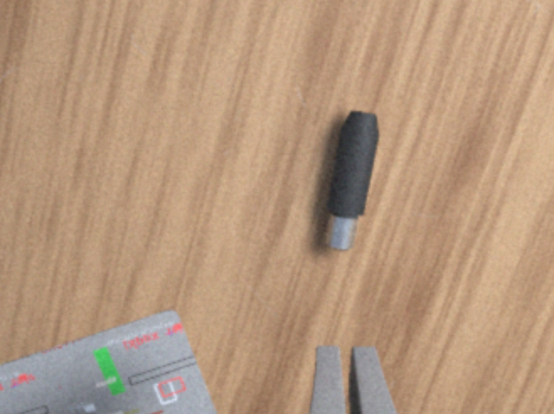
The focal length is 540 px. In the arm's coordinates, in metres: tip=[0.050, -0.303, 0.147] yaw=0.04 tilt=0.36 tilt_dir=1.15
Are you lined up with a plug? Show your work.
Plug: pixel (351, 179)
Where the gripper would land: (289, 245)
Offset right in the picture ≈ 0.018 m
Offset up in the picture ≈ 0.026 m
Picture right, in the arm's axes = (cos(yaw), sin(yaw)) = (cos(0.04), sin(0.04)) = (0.999, 0.040)
Picture up, in the arm's axes = (-sin(yaw), cos(yaw)) = (-0.040, 0.999)
Move = offset right × picture right + offset up × picture up = 0.018 × (0.999, 0.040) + 0.026 × (-0.040, 0.999) = (0.017, 0.027) m
New position = tip + move = (0.050, -0.303) + (0.017, 0.027) = (0.067, -0.276) m
Distance to move = √(0.017² + 0.027²) = 0.032 m
Lined up (within 0.02 m)? 0.032 ≥ 0.02, so no
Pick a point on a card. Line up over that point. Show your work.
Card: pixel (85, 403)
Where the gripper would land: (289, 245)
Offset right in the picture ≈ -0.077 m
Offset up in the picture ≈ -0.060 m
Picture right, in the arm's axes = (cos(yaw), sin(yaw)) = (cos(0.04), sin(0.04)) = (0.999, 0.040)
Picture up, in the arm's axes = (-sin(yaw), cos(yaw)) = (-0.040, 0.999)
Move = offset right × picture right + offset up × picture up = -0.077 × (0.999, 0.040) + (-0.060) × (-0.040, 0.999) = (-0.075, -0.063) m
New position = tip + move = (0.050, -0.303) + (-0.075, -0.063) = (-0.025, -0.366) m
Distance to move = √((-0.075)² + (-0.063)²) = 0.098 m
Lined up already (within 0.02 m)? 0.098 ≥ 0.02, so no
